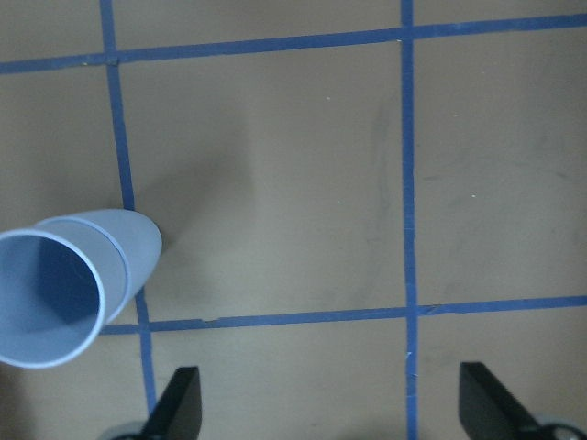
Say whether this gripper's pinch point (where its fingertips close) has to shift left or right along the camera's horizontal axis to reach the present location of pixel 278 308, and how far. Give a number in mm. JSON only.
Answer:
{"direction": "left", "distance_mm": 27}

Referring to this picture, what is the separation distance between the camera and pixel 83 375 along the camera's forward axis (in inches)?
15.86

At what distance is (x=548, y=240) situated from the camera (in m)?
0.372

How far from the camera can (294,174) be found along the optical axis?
1.200 feet

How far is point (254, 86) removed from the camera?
35.3 centimetres

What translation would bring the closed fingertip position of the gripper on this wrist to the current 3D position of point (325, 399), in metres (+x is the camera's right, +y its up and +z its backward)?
(0.016, -0.111, -0.242)

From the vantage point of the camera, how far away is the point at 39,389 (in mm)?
406

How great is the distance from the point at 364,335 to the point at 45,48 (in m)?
0.369

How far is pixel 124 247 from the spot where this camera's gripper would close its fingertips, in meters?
0.187

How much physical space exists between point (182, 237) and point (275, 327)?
0.117 m

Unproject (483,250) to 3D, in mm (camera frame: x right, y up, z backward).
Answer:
(165, -27, -374)

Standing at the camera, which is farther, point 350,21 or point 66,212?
point 66,212

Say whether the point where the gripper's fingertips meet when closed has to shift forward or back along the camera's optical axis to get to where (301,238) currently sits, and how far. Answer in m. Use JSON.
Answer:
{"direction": "forward", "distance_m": 0.215}

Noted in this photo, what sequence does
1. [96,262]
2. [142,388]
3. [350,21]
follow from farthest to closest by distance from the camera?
[142,388] > [350,21] > [96,262]

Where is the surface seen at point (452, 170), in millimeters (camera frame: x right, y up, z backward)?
(134, 43, -363)

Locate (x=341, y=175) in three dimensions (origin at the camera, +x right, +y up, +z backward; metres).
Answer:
(0.040, 0.038, -0.365)

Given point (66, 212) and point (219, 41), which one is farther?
point (66, 212)

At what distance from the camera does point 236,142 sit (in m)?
0.362

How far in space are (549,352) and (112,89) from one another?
45.2cm

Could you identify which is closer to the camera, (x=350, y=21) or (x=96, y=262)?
(x=96, y=262)

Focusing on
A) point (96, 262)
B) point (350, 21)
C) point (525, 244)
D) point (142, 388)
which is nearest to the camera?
point (96, 262)

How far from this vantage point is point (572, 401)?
398 mm

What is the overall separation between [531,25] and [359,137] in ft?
0.534

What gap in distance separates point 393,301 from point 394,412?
11.1 centimetres

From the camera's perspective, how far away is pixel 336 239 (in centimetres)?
37.5

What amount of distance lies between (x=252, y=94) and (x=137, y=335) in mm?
242

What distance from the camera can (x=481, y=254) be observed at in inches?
14.76
